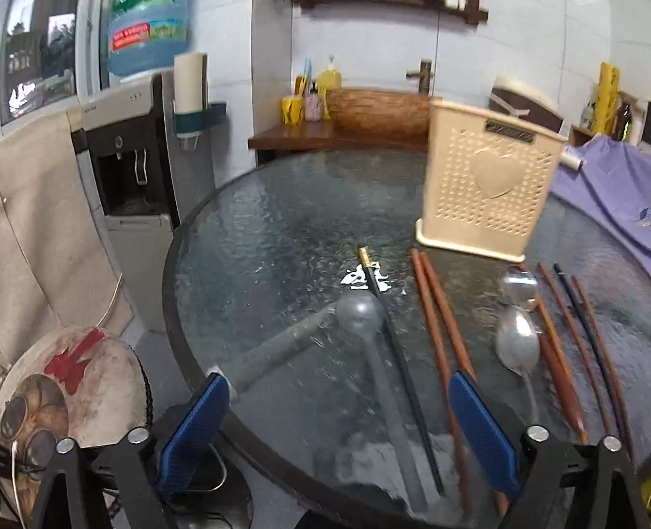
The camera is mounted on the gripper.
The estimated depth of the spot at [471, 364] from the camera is 18.7 cm.
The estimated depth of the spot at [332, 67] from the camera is 101.4 cm.
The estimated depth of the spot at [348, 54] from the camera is 100.1 cm.
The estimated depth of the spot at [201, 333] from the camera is 21.3 cm.
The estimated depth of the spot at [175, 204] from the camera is 78.3 cm.
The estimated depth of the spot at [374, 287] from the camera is 25.8 cm.
